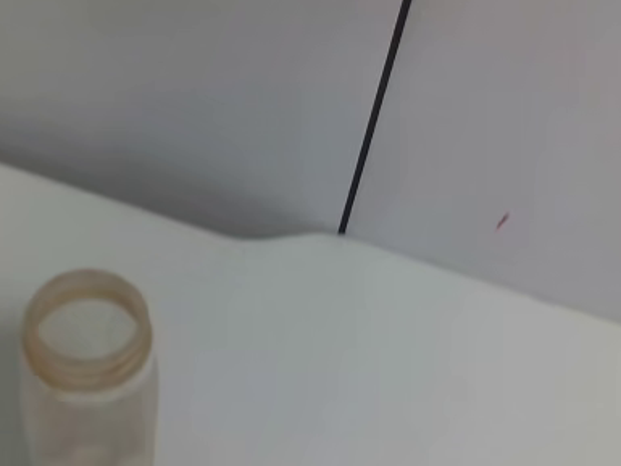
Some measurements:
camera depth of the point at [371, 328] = 49.4 cm
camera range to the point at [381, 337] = 49.0 cm
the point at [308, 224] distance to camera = 53.3 cm
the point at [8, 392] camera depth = 43.4 cm
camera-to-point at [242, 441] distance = 43.7 cm
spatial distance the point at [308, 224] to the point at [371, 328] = 7.3 cm
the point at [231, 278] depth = 50.0 cm
